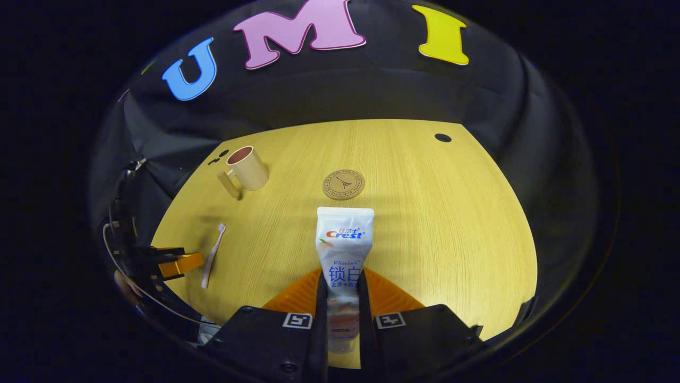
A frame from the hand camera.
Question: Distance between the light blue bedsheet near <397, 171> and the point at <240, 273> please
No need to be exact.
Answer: No light blue bedsheet in view.

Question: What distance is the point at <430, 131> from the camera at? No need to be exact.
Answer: 0.50 metres.

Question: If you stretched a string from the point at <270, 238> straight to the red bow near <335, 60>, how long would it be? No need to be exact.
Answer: No red bow in view.

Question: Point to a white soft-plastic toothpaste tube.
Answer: <344, 250>

